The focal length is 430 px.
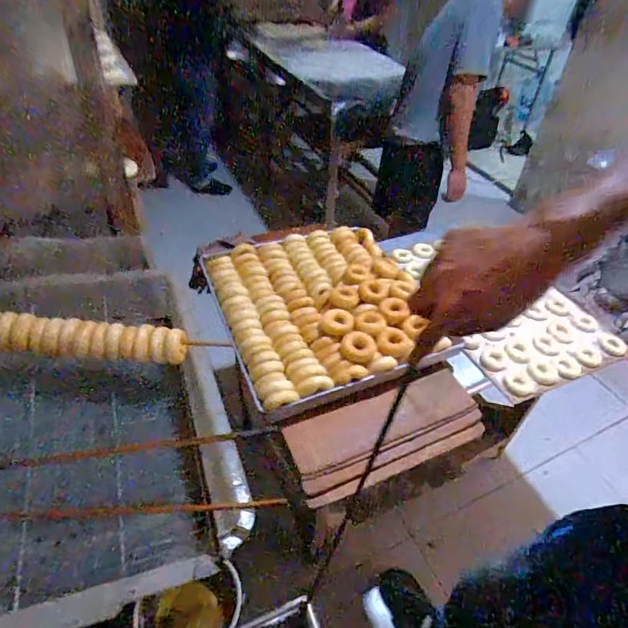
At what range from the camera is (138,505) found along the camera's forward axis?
28.36 inches

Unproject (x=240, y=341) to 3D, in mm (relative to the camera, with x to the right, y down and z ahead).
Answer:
(-152, 58, 910)

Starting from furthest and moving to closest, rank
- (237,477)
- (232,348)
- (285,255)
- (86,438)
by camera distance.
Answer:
(285,255) > (232,348) > (86,438) > (237,477)

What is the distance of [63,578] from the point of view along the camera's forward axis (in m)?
0.639

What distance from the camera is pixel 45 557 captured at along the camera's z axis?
64.8 centimetres

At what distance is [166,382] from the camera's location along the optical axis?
815 mm

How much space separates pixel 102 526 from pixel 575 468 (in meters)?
1.877

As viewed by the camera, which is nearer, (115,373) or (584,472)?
(115,373)

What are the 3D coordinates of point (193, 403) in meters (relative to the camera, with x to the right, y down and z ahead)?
(-0.218, 0.163, 0.800)

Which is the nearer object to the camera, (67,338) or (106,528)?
(106,528)

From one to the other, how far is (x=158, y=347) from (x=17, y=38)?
621 mm

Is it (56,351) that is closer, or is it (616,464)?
(56,351)

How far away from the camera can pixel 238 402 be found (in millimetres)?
808

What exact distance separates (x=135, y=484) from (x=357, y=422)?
40.5 cm

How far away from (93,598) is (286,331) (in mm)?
550

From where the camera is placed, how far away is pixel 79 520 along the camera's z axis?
0.688 m

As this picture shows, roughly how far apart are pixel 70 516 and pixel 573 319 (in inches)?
46.21

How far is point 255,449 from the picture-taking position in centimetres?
77.9

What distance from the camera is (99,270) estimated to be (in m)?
1.004

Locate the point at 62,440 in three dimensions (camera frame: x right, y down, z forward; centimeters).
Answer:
(-41.3, 20.8, 73.5)

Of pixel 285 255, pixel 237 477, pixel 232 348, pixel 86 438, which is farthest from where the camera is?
pixel 285 255

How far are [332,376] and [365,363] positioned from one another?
76 mm

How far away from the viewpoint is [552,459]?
1.772 meters
